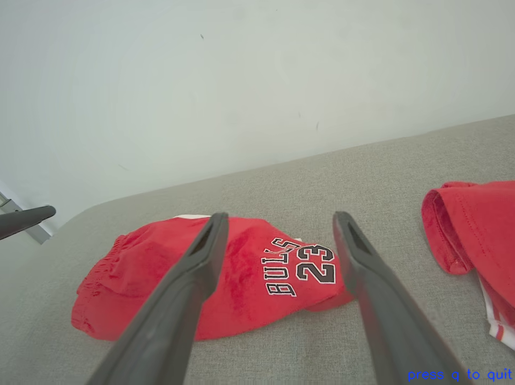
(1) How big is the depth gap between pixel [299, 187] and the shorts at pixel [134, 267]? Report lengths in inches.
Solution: 5.1in.
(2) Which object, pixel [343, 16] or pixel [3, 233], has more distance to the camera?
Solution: Pixel [343, 16].
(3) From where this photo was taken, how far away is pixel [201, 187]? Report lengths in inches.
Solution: 20.3in.
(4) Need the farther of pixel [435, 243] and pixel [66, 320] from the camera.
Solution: Pixel [66, 320].
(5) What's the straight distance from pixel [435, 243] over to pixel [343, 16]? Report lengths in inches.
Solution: 17.6in.
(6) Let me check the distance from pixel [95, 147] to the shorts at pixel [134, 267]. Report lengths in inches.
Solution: 25.6in.
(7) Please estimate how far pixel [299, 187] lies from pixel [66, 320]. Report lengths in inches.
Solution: 13.5in.
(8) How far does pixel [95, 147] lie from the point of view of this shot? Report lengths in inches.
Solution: 30.7in.
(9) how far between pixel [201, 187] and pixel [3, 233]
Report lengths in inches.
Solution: 11.5in.
